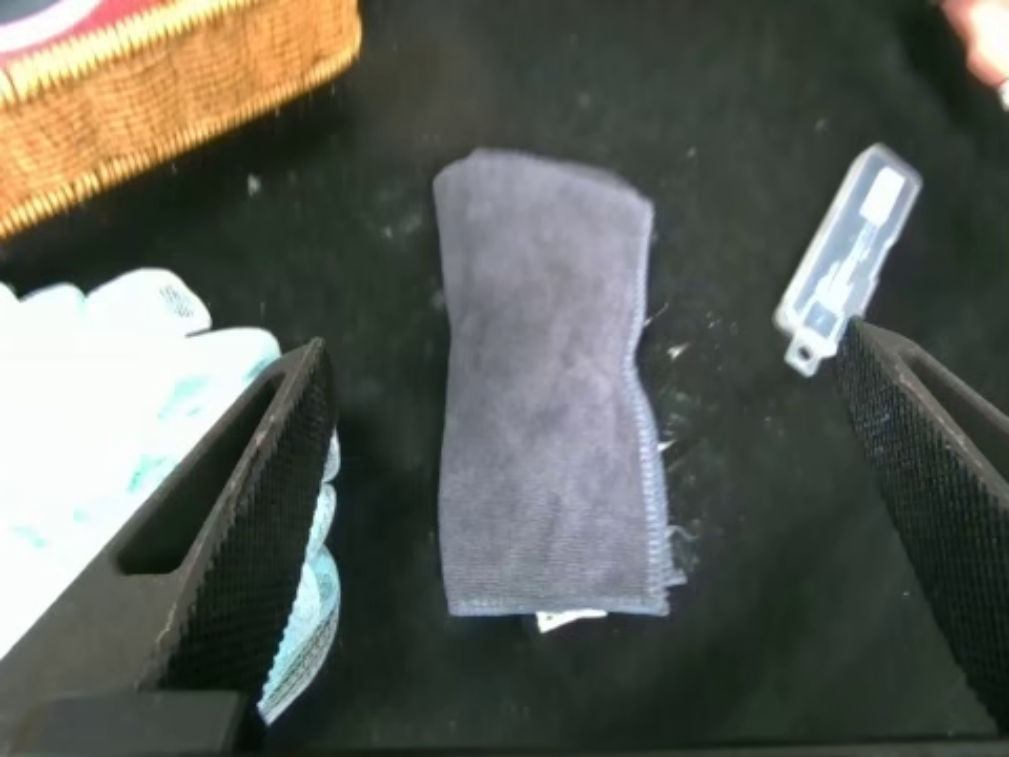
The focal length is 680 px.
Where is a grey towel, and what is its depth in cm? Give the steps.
Pixel: (551, 505)
Endpoints: (550, 163), (559, 611)
Size in pixels = √((559 - 550)² + (611 - 163)²) = 448 px
Real size ≈ 17.2 cm
Distance from the camera = focal length × real size / size in pixels = 680 × 17.2 / 448 = 26.1 cm
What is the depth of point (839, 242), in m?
0.346
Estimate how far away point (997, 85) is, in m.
0.356
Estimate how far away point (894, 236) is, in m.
0.357
